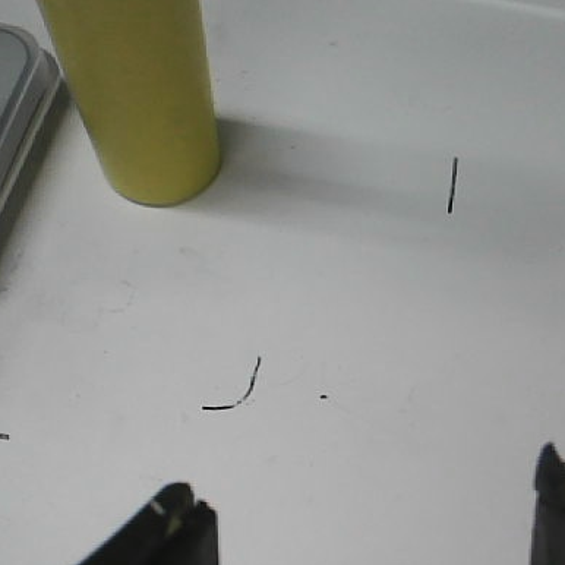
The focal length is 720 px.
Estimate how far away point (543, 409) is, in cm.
35.1
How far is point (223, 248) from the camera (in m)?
0.374
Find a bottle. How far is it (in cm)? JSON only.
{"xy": [139, 94], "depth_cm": 30.7}
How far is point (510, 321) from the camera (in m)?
0.371
